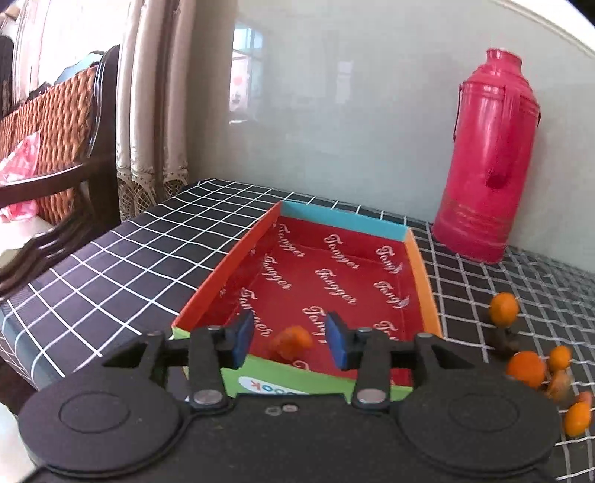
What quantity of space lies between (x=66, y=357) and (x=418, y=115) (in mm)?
629

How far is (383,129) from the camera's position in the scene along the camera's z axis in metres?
0.485

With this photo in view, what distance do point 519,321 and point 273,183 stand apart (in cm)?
54.1

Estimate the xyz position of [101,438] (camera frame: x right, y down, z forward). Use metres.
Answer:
(-0.039, 0.039, 0.037)

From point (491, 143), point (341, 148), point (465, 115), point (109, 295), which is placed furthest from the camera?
point (341, 148)

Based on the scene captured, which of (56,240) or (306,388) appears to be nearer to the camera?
(306,388)

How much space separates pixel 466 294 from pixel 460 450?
324mm

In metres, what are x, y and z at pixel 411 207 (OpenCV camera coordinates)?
(0.245, -0.090, 0.527)

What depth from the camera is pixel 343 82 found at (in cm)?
46.9

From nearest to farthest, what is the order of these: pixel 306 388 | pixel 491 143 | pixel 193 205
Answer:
pixel 306 388 → pixel 491 143 → pixel 193 205

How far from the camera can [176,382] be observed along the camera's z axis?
170 millimetres

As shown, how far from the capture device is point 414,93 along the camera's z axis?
0.432m

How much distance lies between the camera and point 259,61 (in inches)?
19.64

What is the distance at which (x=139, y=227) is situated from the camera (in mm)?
371

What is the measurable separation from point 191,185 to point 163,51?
0.327m

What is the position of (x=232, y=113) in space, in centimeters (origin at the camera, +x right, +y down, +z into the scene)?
(-13.6, -31.7, 56.9)

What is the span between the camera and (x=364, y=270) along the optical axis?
327 mm

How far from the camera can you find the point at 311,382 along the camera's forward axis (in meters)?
0.132

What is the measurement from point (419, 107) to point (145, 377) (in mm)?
567

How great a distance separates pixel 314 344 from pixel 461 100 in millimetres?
440

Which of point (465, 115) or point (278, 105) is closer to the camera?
point (465, 115)

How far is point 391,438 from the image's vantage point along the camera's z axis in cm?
4.5

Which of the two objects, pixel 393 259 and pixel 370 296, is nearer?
pixel 370 296
